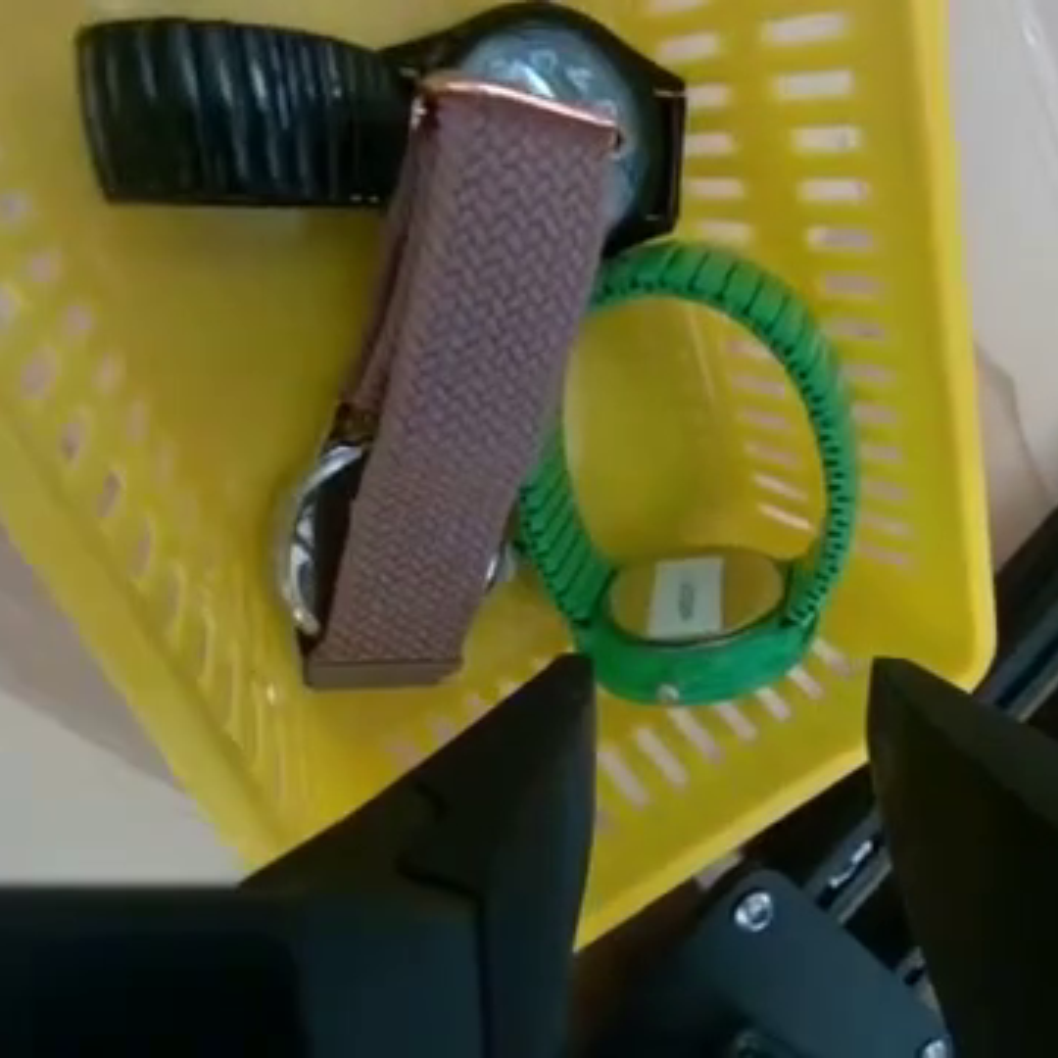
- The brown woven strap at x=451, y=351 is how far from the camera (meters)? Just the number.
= 0.119
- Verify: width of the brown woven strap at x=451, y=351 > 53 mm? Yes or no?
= no
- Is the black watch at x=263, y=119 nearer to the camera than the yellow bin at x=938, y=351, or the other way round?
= black watch
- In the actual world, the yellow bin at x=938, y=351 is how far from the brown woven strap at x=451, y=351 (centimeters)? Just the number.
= 6.6
